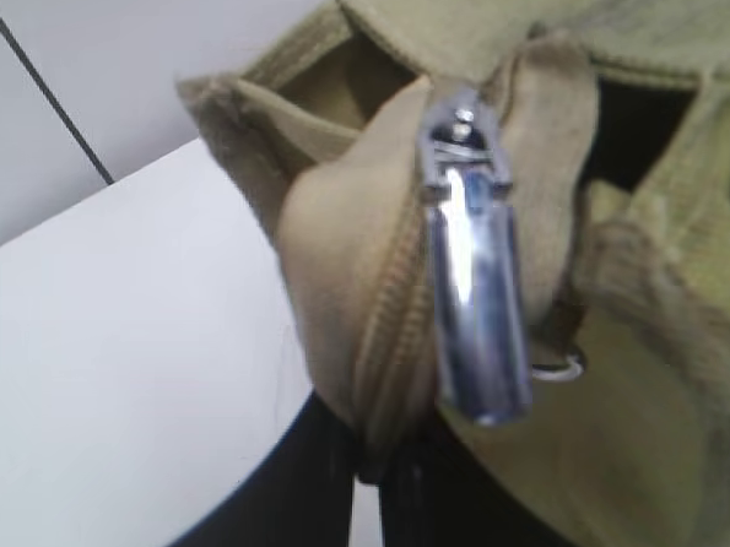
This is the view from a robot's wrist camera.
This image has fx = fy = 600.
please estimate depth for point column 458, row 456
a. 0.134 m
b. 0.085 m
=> b
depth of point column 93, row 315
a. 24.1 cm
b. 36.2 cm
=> b
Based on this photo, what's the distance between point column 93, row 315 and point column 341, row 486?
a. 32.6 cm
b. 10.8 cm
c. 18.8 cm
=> a
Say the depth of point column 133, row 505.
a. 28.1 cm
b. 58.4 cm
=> a
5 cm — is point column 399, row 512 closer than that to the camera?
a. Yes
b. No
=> b
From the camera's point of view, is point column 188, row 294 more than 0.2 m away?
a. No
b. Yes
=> b
